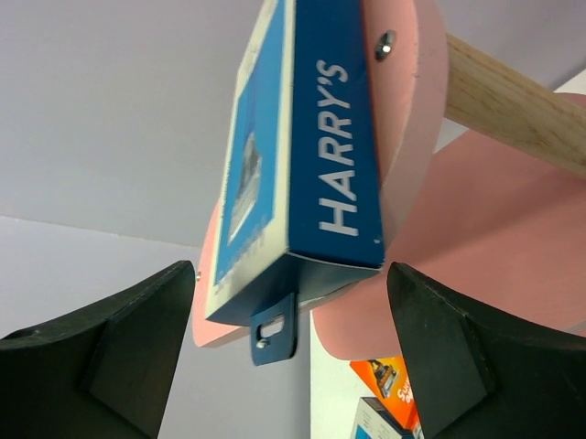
**Question:** What's the lateral misalignment of the box @ (299, 228) relative to the jaws? Give it in millimeters. Leave out the unit. Count right as positive.
**Answer:** +5

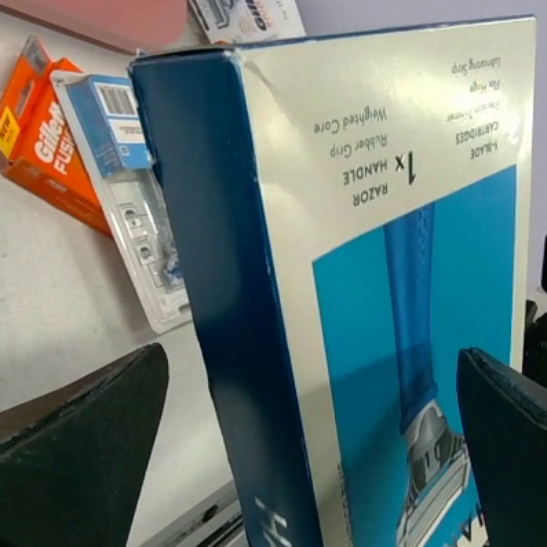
**Question:** What's the lateral misalignment of the box @ (345, 175) relative to the jaws? Give it in millimeters. Leave out the unit. Use signs: + is right.
**Answer:** +8

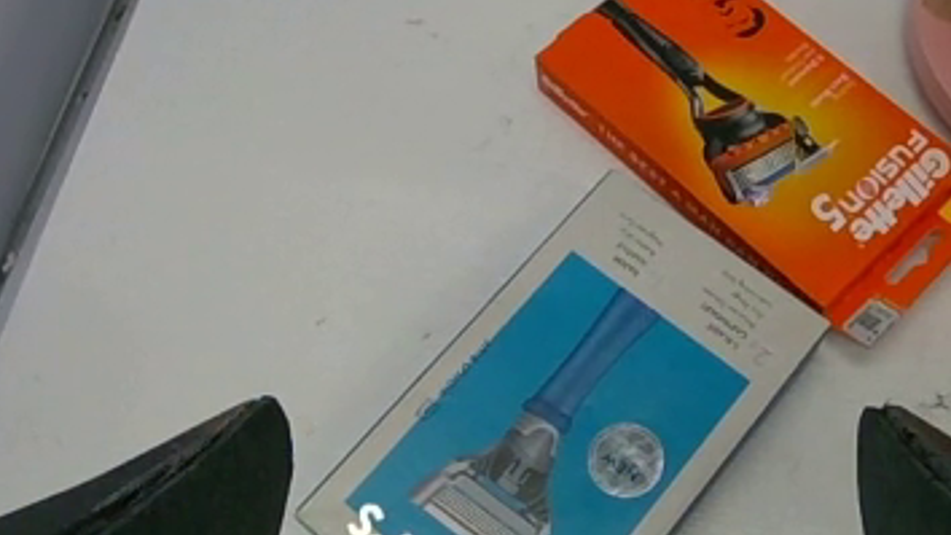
**Question:** What's the lateral misalignment of the orange pack @ (699, 84) relative to the jaws? Give it in millimeters. Leave out the unit. Count right as positive.
**Answer:** +40

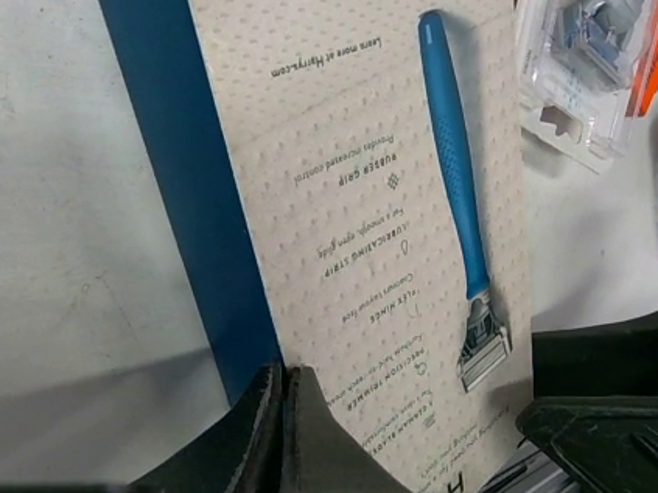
**Question:** What's the lateral misalignment of the box @ (268, 42) relative to the jaws? Give it in millimeters. Leave out the unit. Positive means right.
**Answer:** -4

